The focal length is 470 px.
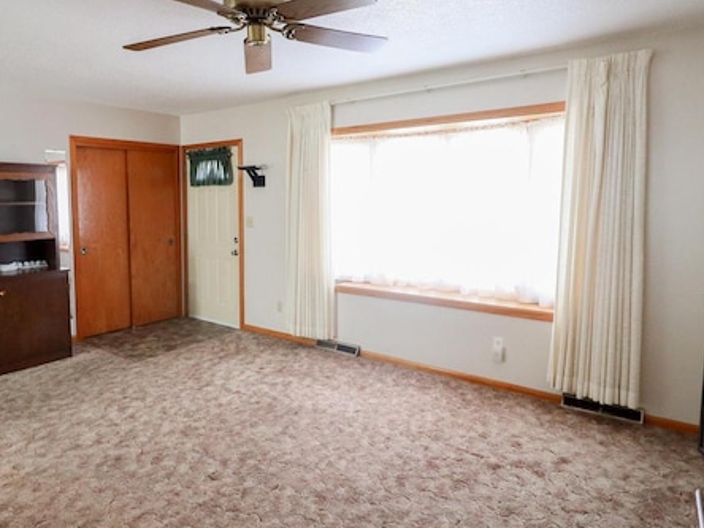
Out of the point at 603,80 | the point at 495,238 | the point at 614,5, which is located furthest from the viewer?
the point at 495,238

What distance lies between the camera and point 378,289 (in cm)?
438

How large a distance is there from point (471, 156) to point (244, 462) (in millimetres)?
2855

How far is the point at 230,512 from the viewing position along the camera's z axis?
87.5 inches

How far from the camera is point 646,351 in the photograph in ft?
11.0

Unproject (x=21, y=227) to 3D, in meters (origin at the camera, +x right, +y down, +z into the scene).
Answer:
(-2.94, -0.32, 3.83)

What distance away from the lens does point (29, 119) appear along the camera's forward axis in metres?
4.04

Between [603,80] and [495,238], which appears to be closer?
[603,80]

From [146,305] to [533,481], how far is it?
4366 mm

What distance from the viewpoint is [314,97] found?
4.51m

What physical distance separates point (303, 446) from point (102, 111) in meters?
4.03

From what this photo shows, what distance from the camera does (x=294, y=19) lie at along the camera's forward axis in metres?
2.01

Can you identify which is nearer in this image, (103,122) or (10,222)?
(10,222)

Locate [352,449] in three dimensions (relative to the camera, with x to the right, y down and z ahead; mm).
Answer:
(-14, 1091, 2858)

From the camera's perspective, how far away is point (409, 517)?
2.30 meters

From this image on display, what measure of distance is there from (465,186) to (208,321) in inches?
134

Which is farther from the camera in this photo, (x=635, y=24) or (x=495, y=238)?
(x=495, y=238)

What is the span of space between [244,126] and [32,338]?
9.68 feet

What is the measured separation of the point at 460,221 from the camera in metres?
4.05

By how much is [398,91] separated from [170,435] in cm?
318

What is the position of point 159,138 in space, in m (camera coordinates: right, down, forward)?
(-2.29, -1.49, 5.27)

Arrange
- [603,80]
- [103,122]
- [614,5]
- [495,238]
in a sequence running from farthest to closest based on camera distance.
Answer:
[103,122]
[495,238]
[603,80]
[614,5]

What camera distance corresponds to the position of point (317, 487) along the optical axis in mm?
2467
